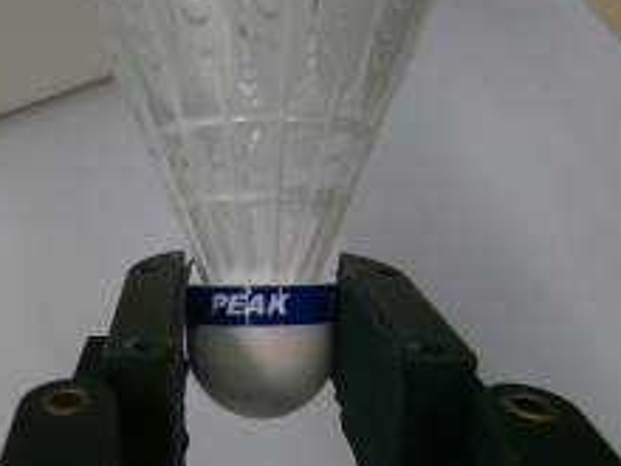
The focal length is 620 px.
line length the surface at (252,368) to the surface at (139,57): 48 mm
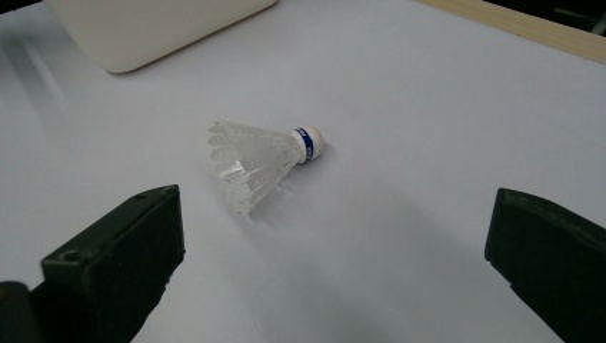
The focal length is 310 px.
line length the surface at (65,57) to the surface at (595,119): 537 mm
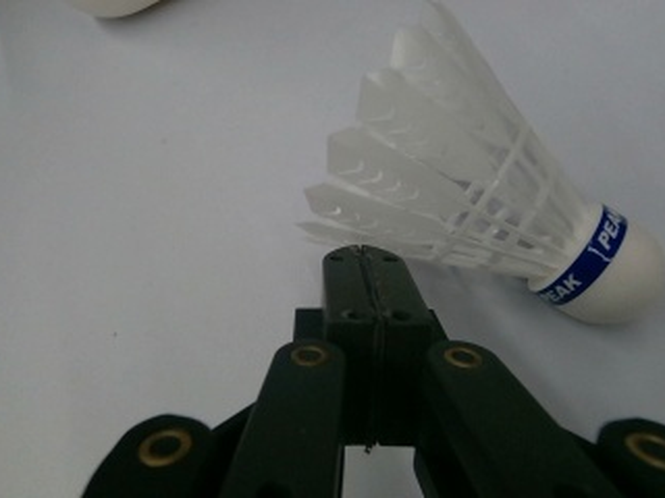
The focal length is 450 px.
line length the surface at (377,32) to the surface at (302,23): 31 mm
